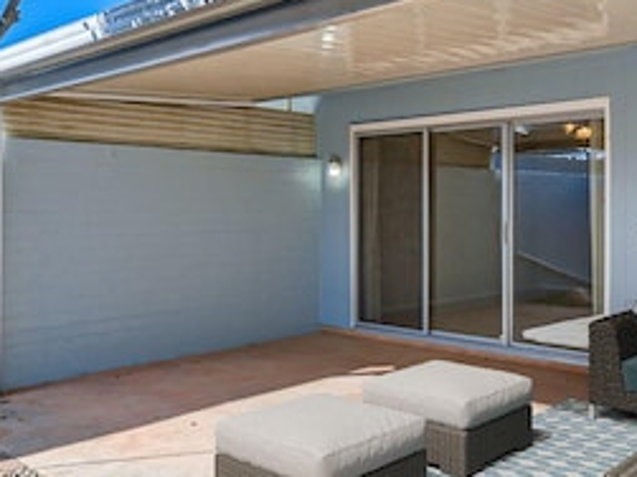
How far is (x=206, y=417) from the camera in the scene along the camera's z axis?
18.4 ft

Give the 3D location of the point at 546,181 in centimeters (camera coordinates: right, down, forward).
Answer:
(233, -59, 739)

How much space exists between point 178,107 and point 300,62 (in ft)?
7.18

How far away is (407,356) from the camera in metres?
7.63

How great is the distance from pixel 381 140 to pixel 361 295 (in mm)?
1884

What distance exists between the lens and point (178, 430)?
5312 millimetres

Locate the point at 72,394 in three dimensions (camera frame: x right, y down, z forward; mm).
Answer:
(-2040, 1299, 6377)

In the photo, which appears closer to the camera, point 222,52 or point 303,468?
point 303,468

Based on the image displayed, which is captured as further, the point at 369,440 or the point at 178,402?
the point at 178,402

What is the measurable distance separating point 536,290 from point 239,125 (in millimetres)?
3731

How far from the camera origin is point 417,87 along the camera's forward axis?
8.21 meters

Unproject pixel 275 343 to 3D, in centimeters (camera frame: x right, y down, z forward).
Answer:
(-47, 119, 853)

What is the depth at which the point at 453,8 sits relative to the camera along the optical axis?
181 inches

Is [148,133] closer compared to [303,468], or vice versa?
[303,468]

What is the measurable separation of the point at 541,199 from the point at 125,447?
4.68 metres

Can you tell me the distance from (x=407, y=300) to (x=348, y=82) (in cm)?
261

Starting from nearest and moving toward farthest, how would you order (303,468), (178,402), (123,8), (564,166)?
(303,468)
(123,8)
(178,402)
(564,166)

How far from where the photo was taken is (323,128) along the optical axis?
9257 mm

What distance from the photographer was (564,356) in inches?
282

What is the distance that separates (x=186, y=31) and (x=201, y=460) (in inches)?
108

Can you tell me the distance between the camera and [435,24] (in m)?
5.01

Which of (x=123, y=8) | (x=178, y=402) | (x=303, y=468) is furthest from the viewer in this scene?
(x=178, y=402)

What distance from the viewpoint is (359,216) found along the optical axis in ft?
29.5
